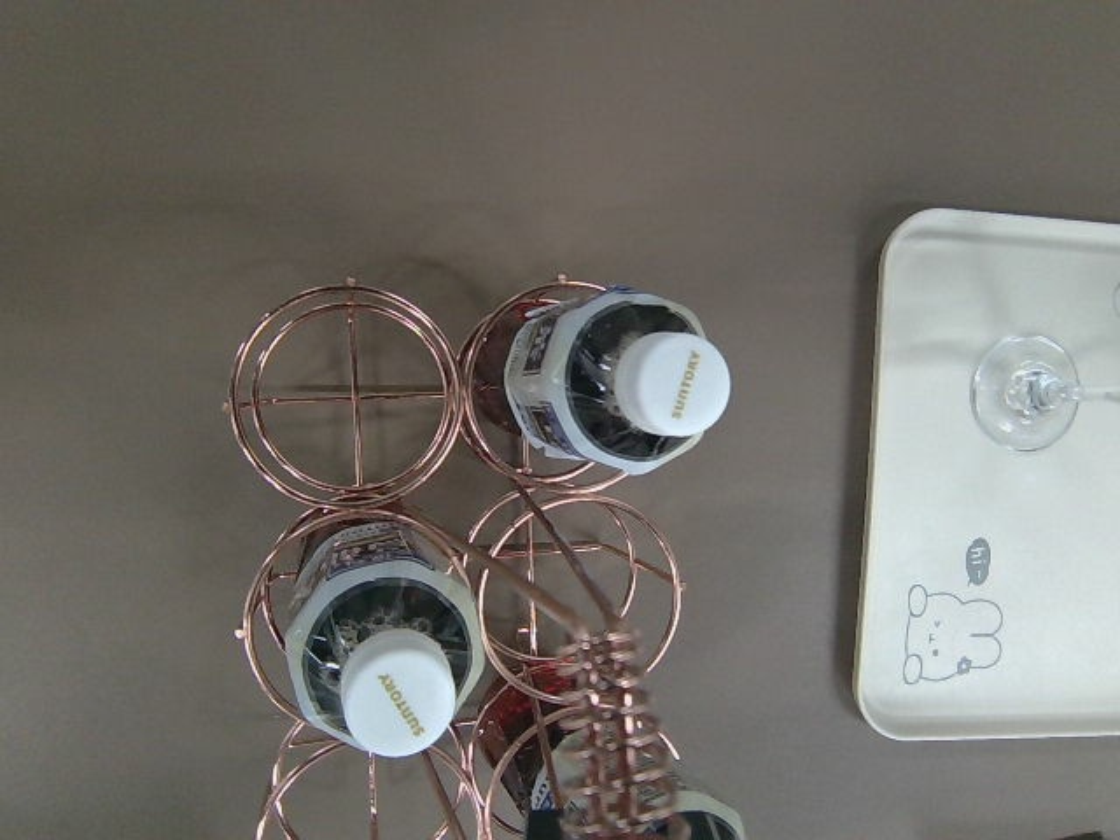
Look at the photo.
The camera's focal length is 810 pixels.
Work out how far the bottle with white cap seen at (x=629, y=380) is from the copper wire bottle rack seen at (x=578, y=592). The direct distance between the bottle with white cap seen at (x=629, y=380) and the copper wire bottle rack seen at (x=578, y=592) works out to 9.1 in.
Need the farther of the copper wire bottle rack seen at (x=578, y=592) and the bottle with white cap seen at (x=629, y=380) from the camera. Of the copper wire bottle rack seen at (x=578, y=592) and the bottle with white cap seen at (x=629, y=380), the one with the larger depth is the copper wire bottle rack.
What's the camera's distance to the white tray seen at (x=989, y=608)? From where the picture was taken, the white tray seen at (x=989, y=608) is about 19.2 in away.
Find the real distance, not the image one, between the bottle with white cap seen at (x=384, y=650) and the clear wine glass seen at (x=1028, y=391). The distance from the bottle with white cap seen at (x=384, y=650) to the clear wine glass seen at (x=1028, y=391) is 16.7 in.
